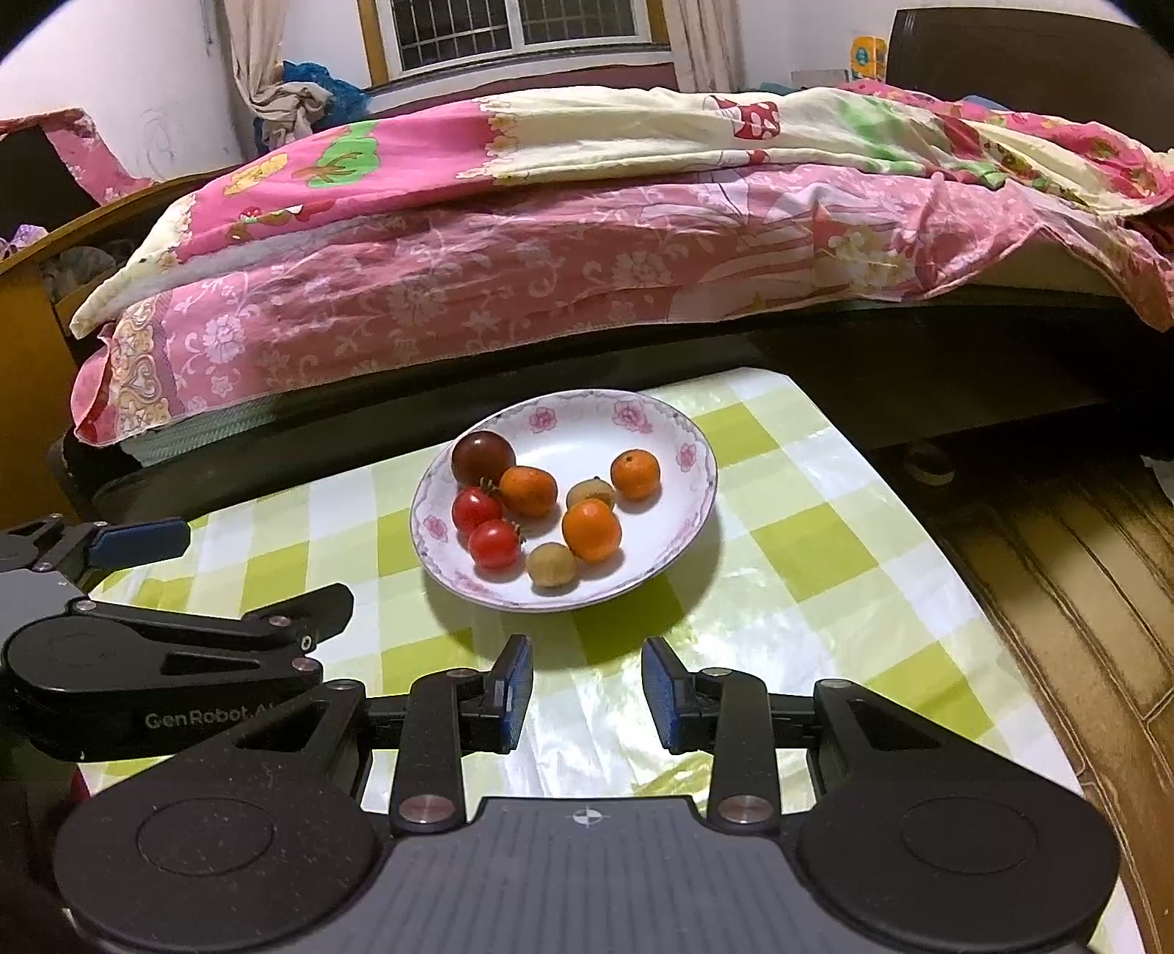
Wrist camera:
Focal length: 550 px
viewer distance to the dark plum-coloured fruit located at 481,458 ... 33.4 cm
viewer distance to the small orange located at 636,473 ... 32.3 cm
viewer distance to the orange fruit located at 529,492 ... 32.2 cm
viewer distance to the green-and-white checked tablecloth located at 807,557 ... 29.1 cm
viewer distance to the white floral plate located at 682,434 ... 33.9 cm
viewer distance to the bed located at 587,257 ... 36.3 cm
